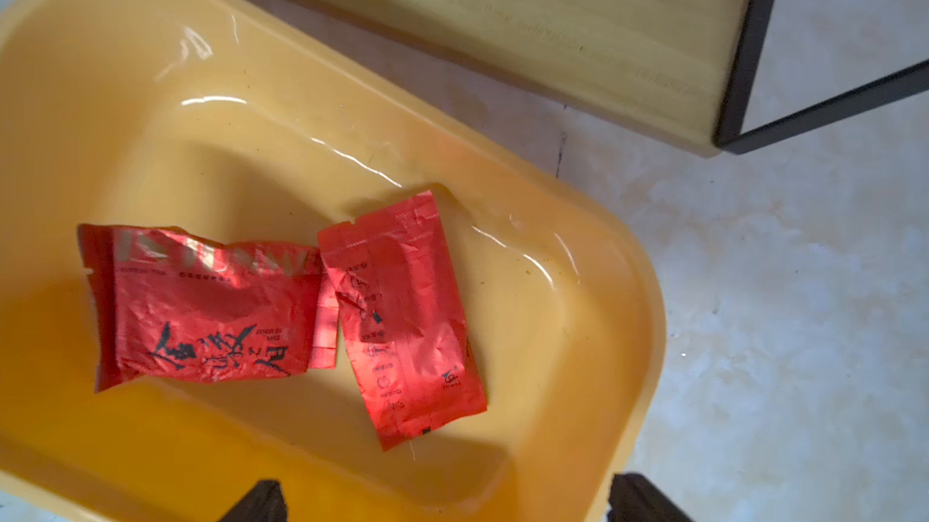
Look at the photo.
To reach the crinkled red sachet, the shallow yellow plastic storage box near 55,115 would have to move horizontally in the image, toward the right.
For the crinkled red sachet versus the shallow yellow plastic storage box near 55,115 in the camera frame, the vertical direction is down.
